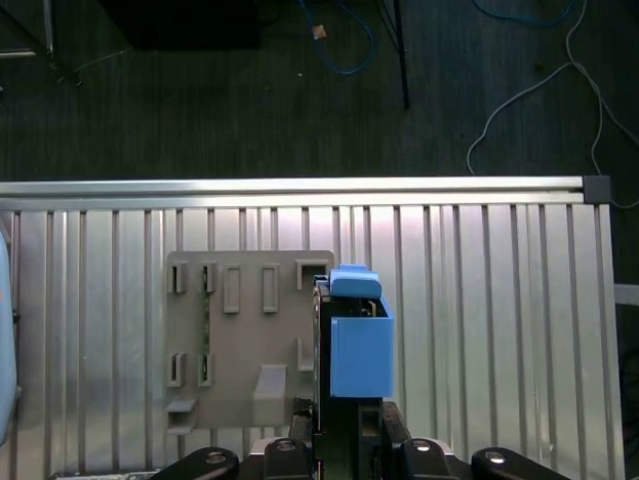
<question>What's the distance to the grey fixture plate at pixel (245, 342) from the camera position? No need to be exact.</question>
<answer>Around 50 cm</answer>
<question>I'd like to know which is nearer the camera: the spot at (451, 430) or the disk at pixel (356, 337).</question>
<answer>The disk at pixel (356, 337)</answer>
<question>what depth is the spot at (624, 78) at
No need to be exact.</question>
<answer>Around 143 cm</answer>
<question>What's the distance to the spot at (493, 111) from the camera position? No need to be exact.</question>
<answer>Around 140 cm</answer>
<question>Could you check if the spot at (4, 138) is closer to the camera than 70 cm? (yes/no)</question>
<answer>No</answer>
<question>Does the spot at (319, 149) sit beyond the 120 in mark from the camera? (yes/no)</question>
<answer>No</answer>
